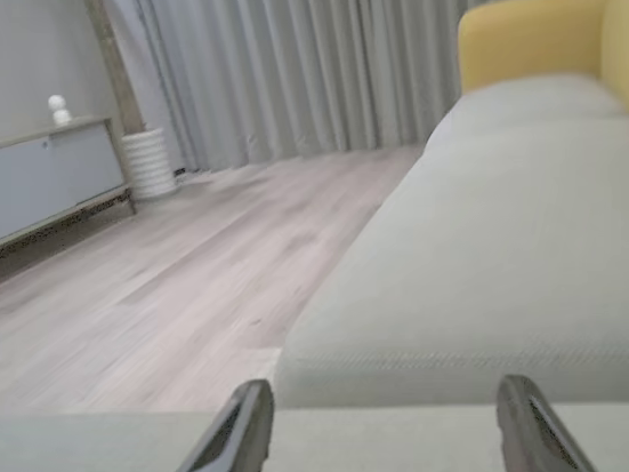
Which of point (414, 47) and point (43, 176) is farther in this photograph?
point (414, 47)

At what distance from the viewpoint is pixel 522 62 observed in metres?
2.47

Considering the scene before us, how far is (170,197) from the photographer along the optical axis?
3.38 m

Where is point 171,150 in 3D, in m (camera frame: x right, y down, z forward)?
(-0.936, -0.545, 4.064)

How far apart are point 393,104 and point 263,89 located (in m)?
0.83

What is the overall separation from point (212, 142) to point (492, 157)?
3.12 meters

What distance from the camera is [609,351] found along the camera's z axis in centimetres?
44.9

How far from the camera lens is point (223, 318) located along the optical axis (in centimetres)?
155.3

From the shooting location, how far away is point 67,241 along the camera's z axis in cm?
285.4

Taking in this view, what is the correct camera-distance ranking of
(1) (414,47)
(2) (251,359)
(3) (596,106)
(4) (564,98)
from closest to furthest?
(2) (251,359), (3) (596,106), (4) (564,98), (1) (414,47)

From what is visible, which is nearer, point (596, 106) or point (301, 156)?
point (596, 106)

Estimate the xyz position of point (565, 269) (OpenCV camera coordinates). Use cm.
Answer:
(25.2, 3.1, 54.9)

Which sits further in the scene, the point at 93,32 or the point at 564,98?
the point at 93,32

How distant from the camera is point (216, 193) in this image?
10.497 ft

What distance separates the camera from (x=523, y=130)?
1.28m

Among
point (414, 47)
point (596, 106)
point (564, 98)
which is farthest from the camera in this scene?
point (414, 47)

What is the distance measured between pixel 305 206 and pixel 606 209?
192.6 cm

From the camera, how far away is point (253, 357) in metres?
1.30

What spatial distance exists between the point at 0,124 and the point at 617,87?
259.1 cm

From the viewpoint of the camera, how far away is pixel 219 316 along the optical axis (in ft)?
5.17

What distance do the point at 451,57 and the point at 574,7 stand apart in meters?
1.08

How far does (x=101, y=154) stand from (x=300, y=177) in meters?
0.98

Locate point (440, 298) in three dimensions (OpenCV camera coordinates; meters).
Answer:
(0.127, 0.062, 0.563)
